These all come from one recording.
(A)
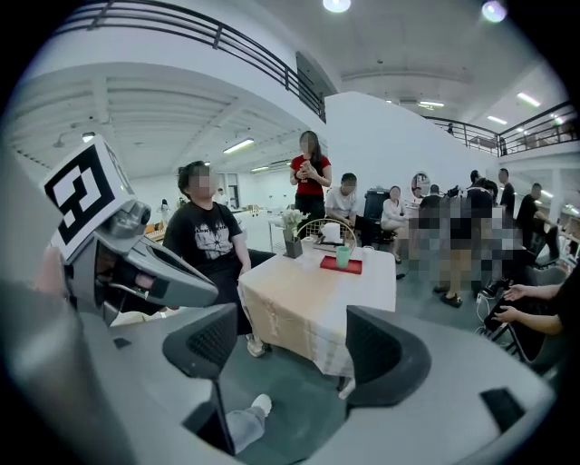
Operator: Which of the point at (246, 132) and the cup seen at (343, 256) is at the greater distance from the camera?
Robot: the point at (246, 132)
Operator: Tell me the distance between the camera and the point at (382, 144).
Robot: about 2.37 meters
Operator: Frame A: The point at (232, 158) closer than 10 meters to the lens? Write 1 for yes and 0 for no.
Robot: 1
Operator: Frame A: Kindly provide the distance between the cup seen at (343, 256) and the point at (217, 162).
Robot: about 5.87 meters
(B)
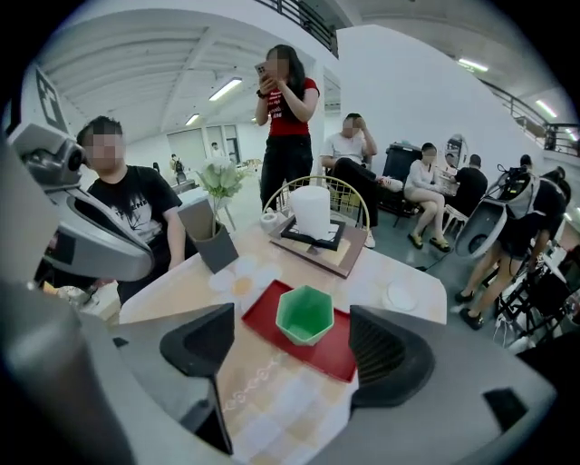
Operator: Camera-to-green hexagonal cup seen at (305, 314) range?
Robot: about 0.19 meters
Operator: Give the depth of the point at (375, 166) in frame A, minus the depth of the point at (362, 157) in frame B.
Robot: 1.24 meters
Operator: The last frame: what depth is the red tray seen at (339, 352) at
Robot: about 0.16 meters
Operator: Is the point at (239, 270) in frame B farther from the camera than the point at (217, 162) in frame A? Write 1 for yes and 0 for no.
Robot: 0
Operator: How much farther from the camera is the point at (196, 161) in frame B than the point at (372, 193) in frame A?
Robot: 1.68 meters
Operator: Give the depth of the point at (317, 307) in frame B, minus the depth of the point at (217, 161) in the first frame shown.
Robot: -4.40 meters
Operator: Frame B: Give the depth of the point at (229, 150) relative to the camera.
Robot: about 4.65 meters
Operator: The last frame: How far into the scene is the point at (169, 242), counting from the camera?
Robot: about 0.51 meters
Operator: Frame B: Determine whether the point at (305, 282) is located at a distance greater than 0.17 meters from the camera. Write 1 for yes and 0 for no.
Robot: 1
